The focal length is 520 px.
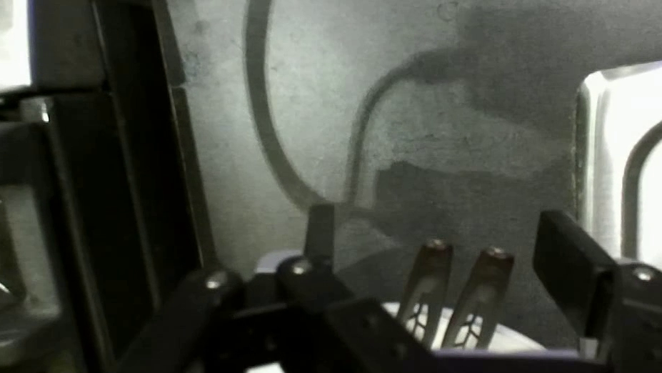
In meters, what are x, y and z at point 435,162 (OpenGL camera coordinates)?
(0.048, 0.011, -0.237)

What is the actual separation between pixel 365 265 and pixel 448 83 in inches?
3.67

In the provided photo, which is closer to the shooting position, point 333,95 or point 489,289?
point 489,289

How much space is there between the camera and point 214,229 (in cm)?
25.9

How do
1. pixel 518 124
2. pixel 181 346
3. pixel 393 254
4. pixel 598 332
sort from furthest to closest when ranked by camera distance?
pixel 393 254, pixel 518 124, pixel 598 332, pixel 181 346

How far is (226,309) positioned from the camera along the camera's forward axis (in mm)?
106

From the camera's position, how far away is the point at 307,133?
24.3 cm

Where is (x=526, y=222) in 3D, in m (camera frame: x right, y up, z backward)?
(0.089, -0.016, -0.235)

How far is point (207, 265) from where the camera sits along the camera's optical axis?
263 millimetres

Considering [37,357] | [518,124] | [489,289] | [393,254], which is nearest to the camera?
[489,289]

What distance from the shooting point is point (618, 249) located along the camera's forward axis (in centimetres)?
22.7

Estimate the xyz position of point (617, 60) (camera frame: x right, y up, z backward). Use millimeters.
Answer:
(120, 53, -216)

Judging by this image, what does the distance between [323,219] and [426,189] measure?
4.03 inches

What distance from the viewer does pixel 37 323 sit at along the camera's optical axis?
177 millimetres

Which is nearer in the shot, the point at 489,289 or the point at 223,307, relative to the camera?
the point at 223,307

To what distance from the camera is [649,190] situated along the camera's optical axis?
0.219 m

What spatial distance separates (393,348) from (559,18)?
18.3cm

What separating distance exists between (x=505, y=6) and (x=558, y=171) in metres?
0.075

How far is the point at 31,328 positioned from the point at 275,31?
15.0 centimetres

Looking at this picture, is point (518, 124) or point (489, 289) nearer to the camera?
point (489, 289)

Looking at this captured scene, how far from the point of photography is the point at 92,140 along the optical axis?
201mm

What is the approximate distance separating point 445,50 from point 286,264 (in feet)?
0.471

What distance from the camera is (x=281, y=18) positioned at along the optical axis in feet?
0.768
